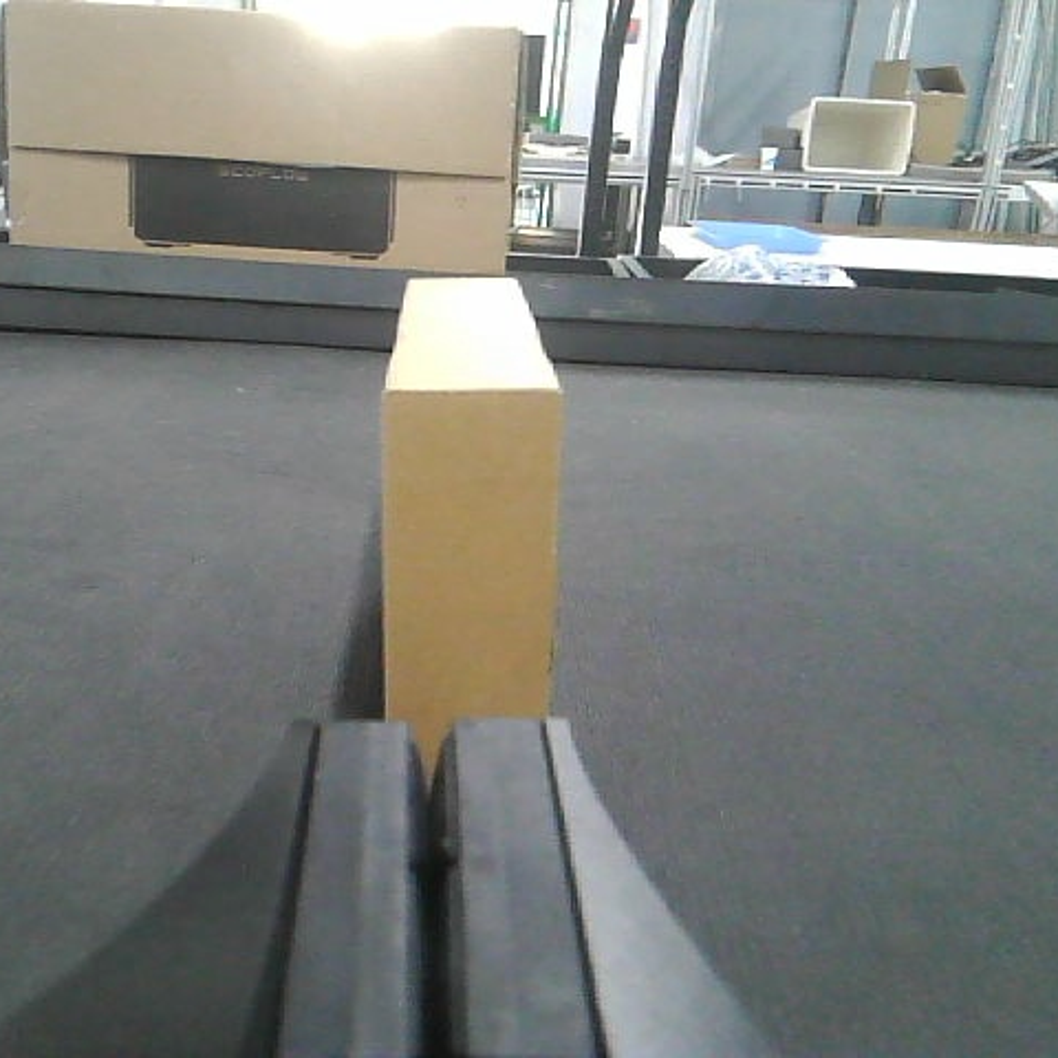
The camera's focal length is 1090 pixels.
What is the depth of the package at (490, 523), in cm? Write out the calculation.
Actual span ≈ 5.0 cm
Edge pixels: (382, 523), (558, 523)
Apparent span = 558 − 382 = 176 px
Depth = focal length × actual span / apparent span = 1090 × 5.0 / 176 = 31.0 cm
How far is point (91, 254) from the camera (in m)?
1.004
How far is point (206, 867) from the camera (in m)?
0.096
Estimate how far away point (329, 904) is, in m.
0.088
